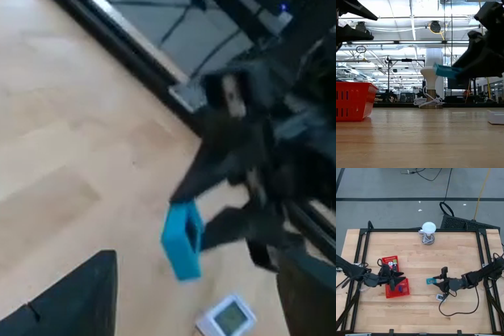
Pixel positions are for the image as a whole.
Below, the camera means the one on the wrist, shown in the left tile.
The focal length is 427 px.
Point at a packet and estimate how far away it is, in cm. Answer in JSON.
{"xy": [181, 240], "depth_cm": 26.4}
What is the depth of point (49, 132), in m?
0.435
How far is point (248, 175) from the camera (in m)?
0.347
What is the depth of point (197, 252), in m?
0.294
